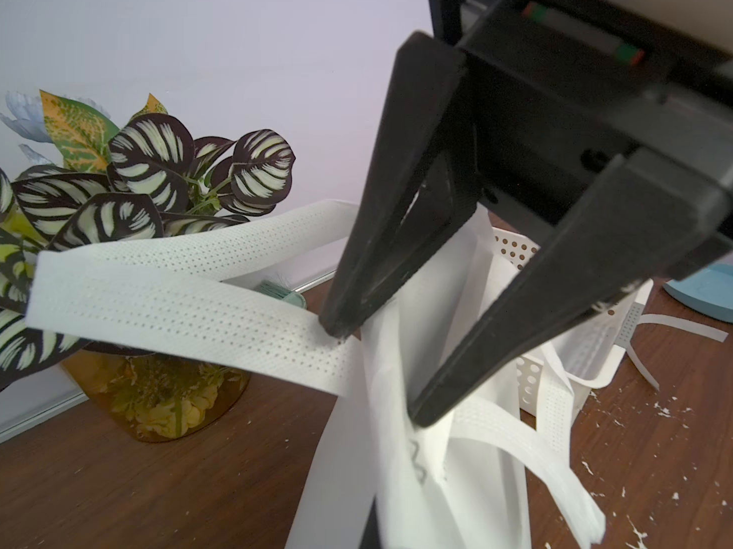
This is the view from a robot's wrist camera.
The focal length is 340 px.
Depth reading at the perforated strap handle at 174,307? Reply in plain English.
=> Its depth is about 10.2 centimetres.
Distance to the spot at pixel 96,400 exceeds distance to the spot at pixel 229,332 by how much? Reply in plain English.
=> by 24.7 centimetres
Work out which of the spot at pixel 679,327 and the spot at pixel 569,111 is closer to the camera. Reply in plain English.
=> the spot at pixel 569,111
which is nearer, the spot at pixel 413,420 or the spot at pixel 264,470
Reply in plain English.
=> The spot at pixel 413,420 is the nearer one.
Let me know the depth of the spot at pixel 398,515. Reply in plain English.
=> Somewhere near 6.7 centimetres.
